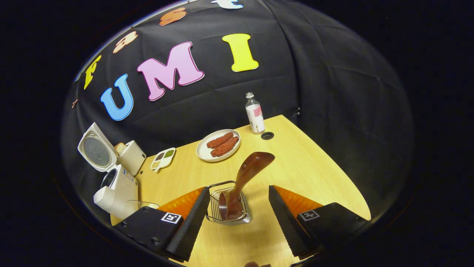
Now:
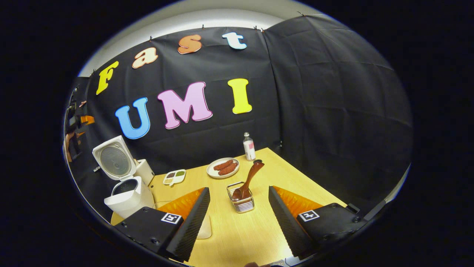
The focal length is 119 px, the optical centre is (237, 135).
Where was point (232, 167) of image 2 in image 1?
[231, 143]
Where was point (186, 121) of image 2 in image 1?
[171, 87]
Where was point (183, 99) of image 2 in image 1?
[165, 64]
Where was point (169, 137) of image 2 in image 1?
[155, 110]
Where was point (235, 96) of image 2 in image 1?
[234, 52]
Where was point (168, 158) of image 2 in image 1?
[158, 134]
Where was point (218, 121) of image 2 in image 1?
[212, 83]
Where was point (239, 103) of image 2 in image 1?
[240, 59]
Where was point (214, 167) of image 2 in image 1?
[208, 144]
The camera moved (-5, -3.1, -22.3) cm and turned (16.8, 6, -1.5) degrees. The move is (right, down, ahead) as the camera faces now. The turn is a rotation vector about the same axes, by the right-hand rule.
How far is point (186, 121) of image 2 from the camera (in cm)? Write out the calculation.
Match in image 1: (171, 87)
Lens distortion: too large to triangulate
Estimated depth ≈ 77.7 cm
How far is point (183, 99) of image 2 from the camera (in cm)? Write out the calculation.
Match in image 1: (165, 64)
Lens distortion: too large to triangulate
Estimated depth ≈ 73.3 cm
